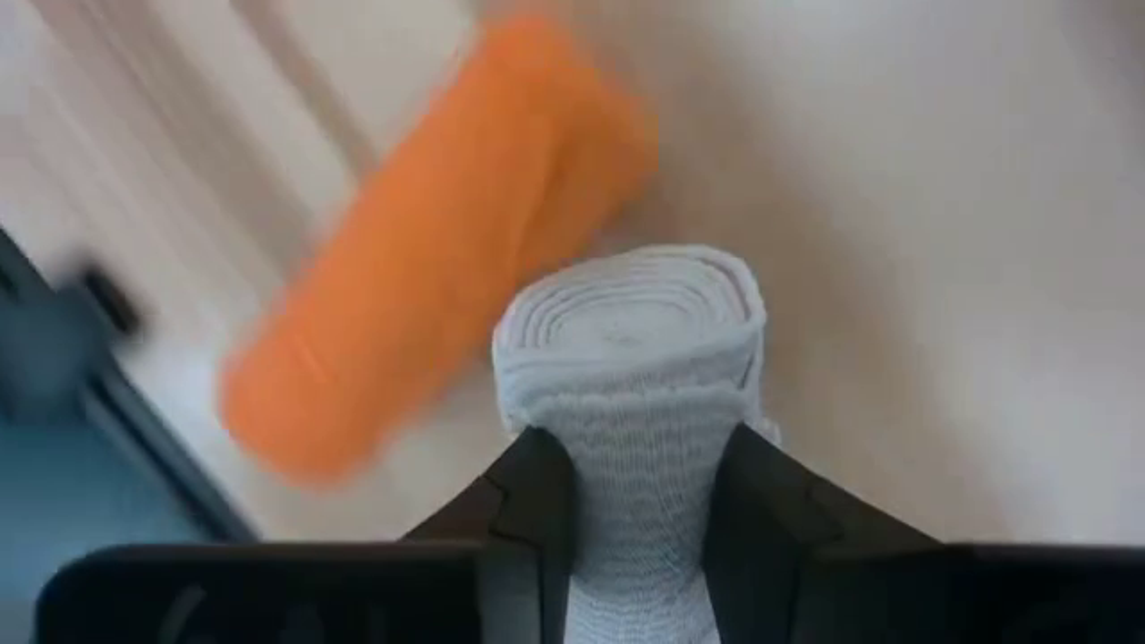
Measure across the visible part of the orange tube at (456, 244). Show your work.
Actual size ≈ 10.2 cm
Opposite edges: (283, 473), (593, 66)
Size in the image = √((593 − 283)² + (473 − 66)²) = 512 px
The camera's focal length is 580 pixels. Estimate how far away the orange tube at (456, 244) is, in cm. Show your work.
Depth = focal length × actual size / size in the image = 580 × 10.2 / 512 = 11.6 cm
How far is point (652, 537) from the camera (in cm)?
8.7
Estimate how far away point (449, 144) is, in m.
0.10
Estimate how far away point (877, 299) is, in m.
0.13
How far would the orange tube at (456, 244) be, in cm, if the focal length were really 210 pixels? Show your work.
Depth = focal length × actual size / size in the image = 210 × 10.2 / 512 = 4.2 cm
